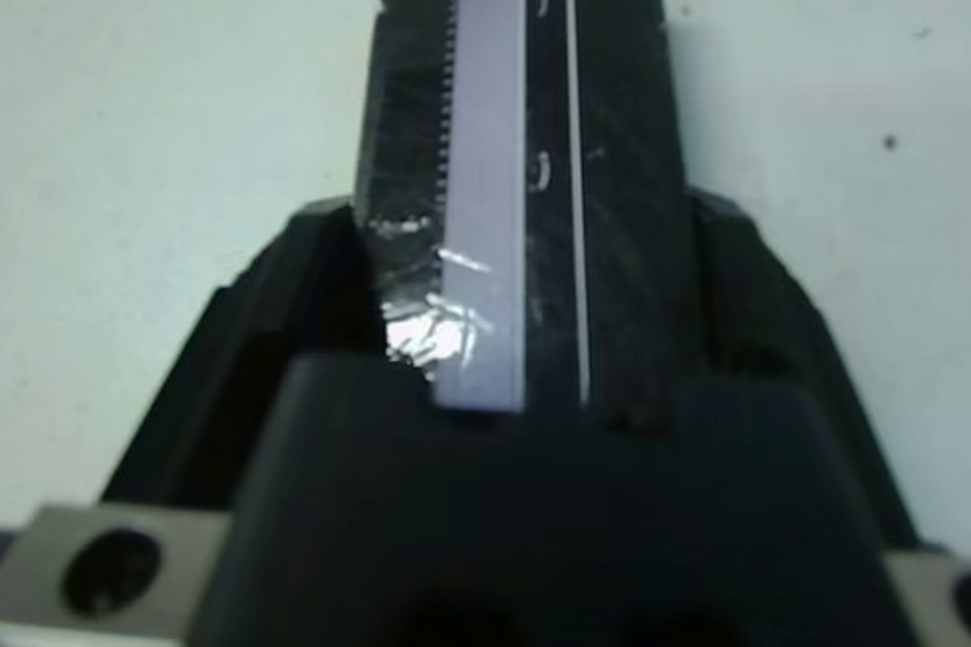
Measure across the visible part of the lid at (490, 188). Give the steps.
Real size ~ 5.3 cm
Edges: (354, 206), (681, 165)
Apparent size = sqrt((681 - 354)**2 + (206 - 165)**2) = 330 px
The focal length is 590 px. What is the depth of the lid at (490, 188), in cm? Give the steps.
Distance from the camera = focal length * real size / apparent size = 590 * 5.3 / 330 = 9.5 cm
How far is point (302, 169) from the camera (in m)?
0.126
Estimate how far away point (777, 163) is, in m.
0.115
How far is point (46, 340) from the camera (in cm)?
11.8
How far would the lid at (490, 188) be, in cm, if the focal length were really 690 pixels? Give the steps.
Distance from the camera = focal length * real size / apparent size = 690 * 5.3 / 330 = 11.1 cm
